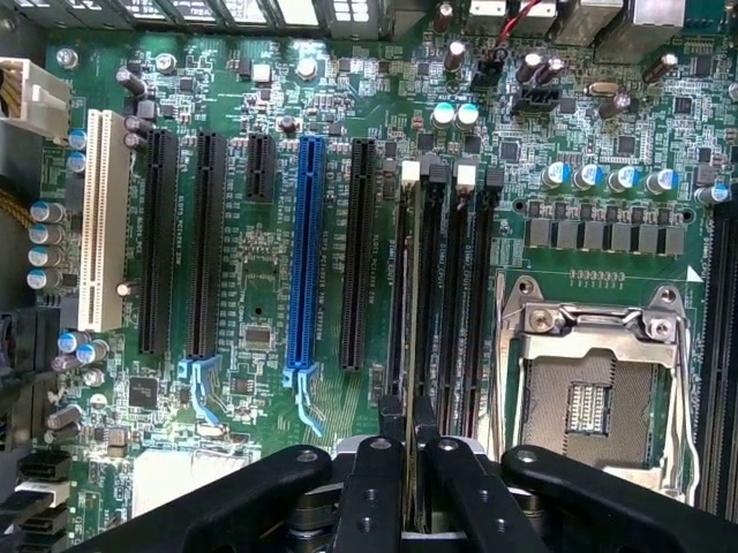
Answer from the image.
Does point (187, 353) sit beyond the 80 mm mark from the camera? -> Yes
Does point (475, 410) sit beyond the 100 mm mark from the camera? -> Yes
Does the motherboard at pixel (260, 288) sit beyond the 100 mm mark from the camera? -> Yes
Does point (317, 106) sit beyond the 400 mm mark from the camera? -> No
Does point (28, 349) sit beyond the 80 mm mark from the camera? -> Yes
Does point (728, 273) sit beyond the 400 mm mark from the camera? -> No
Depth estimate for point (403, 121), please. -> About 182 mm
Would point (548, 512) be more than 160 mm from the camera in this shot? -> No
